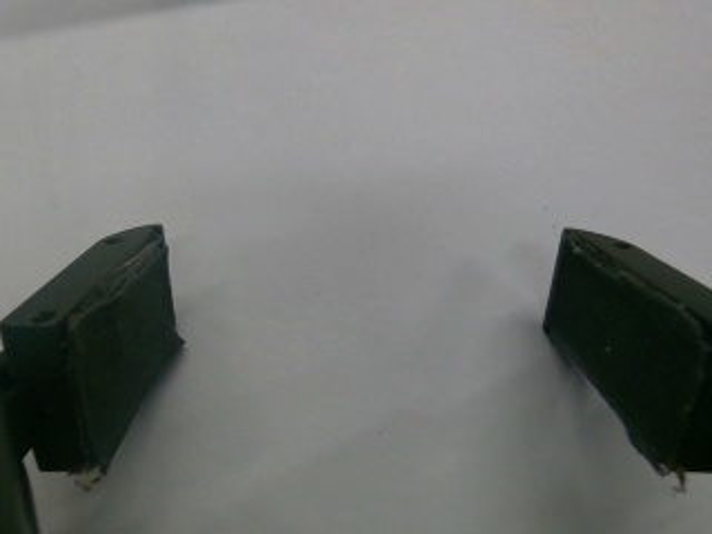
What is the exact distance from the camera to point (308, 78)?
14.7cm

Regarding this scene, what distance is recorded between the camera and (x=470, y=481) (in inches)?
3.62

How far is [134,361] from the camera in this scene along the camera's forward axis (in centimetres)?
7.5

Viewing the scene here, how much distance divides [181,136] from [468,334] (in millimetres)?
91

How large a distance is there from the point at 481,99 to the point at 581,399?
90mm

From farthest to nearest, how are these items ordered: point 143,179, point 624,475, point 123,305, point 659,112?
point 659,112
point 143,179
point 624,475
point 123,305

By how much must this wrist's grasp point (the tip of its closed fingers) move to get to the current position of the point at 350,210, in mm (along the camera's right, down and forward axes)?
(-5, -20, 5)

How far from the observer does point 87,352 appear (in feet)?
0.203

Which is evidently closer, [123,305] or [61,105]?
[123,305]

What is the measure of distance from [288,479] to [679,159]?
131mm

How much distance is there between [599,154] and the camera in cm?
13.5

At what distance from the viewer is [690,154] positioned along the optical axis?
0.451 ft

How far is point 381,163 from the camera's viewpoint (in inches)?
5.05

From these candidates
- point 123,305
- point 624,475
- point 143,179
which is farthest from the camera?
point 143,179

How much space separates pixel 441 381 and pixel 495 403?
1.1cm

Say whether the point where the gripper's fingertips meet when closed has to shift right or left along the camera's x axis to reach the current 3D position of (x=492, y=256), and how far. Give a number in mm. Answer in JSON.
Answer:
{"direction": "right", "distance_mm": 29}

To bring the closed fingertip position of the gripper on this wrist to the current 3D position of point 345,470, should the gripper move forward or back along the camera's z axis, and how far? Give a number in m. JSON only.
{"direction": "back", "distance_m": 0.022}

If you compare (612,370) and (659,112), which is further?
(659,112)

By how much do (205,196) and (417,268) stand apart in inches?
2.15

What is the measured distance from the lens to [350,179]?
4.90 inches

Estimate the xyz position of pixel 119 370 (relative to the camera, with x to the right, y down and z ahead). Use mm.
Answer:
(-36, 16, 71)

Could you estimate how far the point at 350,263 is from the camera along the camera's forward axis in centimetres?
11.4

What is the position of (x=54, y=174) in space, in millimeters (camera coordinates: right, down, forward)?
(-78, -24, 119)

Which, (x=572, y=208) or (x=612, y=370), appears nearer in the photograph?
(x=612, y=370)

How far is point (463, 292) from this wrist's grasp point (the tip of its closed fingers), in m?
0.021

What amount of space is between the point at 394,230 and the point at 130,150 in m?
0.074

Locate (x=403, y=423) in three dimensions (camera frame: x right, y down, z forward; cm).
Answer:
(0.9, 3.1, 9.7)
